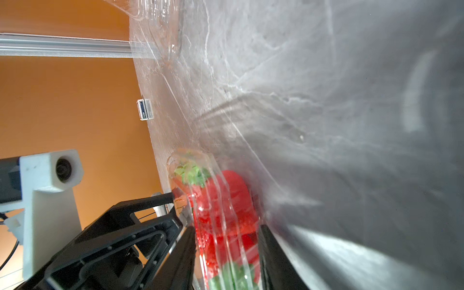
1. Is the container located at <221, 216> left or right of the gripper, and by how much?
Left by 0.5 cm.
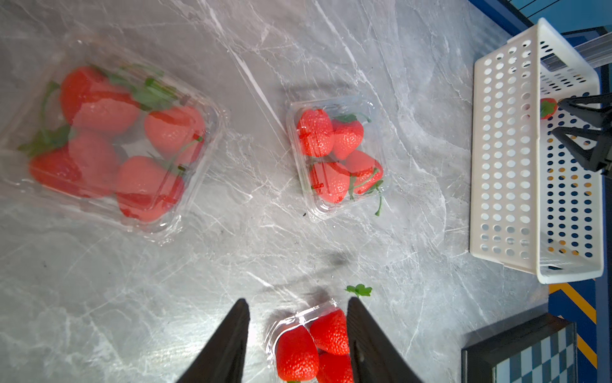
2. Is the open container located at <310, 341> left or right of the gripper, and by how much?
Right by 1.0 cm.
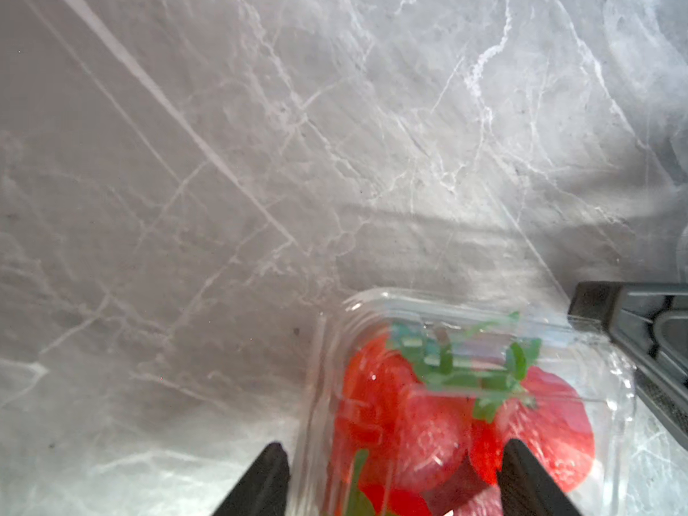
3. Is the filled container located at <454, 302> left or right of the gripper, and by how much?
Right by 2.0 cm.
